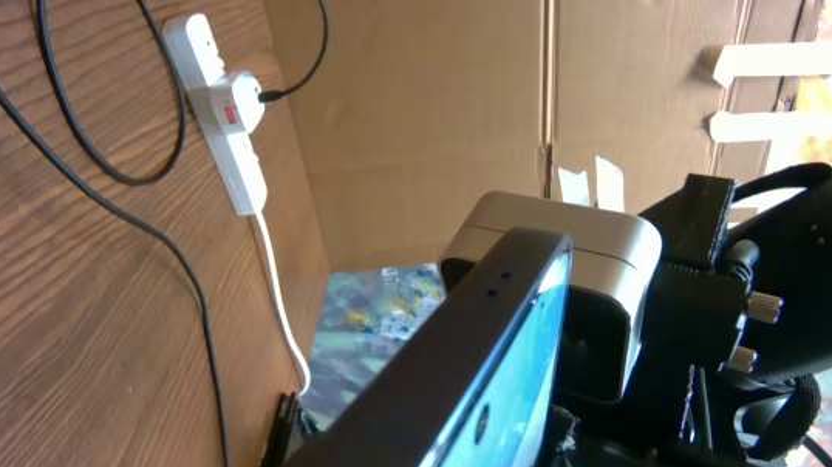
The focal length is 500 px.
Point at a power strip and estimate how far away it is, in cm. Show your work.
Pixel: (226, 105)
Endpoints: (198, 122), (255, 98)
Apparent span = sqrt((255 - 198)^2 + (122 - 98)^2) = 62 px
Actual span ≈ 6.1 cm
Distance = focal length * actual span / apparent span = 500 * 6.1 / 62 = 49.2 cm
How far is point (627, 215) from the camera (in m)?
0.106
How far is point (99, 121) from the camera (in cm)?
34.9
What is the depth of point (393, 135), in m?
0.885
